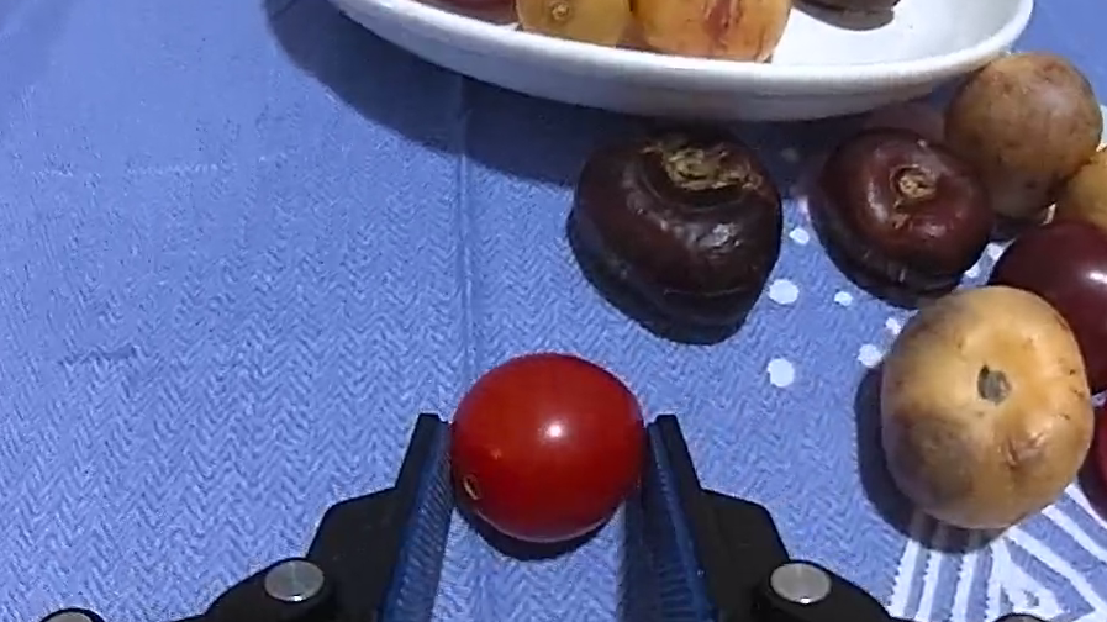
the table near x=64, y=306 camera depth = 0.144 m.
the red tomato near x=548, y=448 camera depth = 0.108 m.
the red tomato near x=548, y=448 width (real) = 0.030 m.
